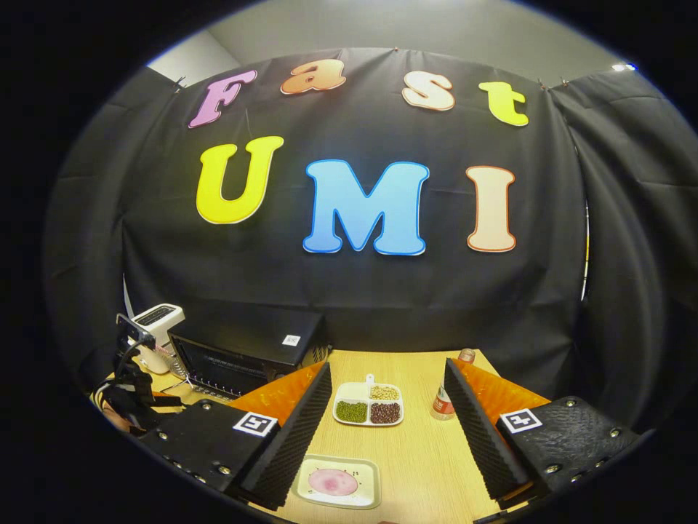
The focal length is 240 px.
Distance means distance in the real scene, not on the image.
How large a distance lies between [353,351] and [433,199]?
1.813 ft

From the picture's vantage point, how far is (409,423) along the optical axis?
359 mm

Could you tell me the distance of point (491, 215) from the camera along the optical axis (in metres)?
0.544

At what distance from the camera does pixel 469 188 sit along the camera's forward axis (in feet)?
1.774

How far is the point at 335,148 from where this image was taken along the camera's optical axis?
561mm

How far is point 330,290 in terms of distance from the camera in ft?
2.088

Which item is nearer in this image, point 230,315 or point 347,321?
point 230,315

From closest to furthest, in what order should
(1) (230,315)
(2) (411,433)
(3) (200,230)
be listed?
(2) (411,433) < (1) (230,315) < (3) (200,230)

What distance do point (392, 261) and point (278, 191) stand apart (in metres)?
0.379

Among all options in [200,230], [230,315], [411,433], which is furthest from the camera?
[200,230]

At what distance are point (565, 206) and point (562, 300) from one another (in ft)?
1.189

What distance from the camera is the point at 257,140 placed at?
57.1 cm

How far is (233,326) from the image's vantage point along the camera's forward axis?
463 millimetres

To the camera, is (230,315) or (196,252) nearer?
(230,315)

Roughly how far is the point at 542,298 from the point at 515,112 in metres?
0.733

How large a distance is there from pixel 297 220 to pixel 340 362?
46.4 centimetres

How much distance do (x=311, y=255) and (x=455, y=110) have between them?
25.65 inches

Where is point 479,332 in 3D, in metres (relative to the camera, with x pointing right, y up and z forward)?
(0.396, -0.248, 0.606)

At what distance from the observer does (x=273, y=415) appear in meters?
0.078

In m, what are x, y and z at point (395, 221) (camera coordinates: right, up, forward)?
(0.118, 0.118, 0.579)

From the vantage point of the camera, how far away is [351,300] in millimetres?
635

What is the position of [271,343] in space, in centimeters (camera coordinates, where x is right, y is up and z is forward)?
(-15.4, -17.3, 40.7)
